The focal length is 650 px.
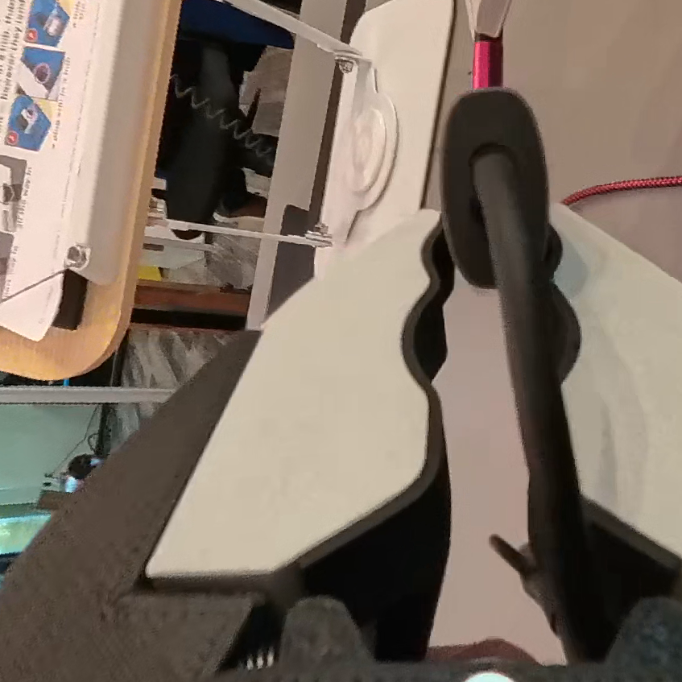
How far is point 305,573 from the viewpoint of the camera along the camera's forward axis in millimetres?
68

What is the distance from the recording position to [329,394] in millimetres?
86

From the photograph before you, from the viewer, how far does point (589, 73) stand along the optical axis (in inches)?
10.42

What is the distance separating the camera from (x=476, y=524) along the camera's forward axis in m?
0.332

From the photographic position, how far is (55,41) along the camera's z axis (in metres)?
0.382

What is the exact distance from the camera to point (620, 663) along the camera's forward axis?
0.054 metres

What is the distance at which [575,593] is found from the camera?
7.3cm

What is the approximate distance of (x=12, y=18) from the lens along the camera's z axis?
1.291 ft
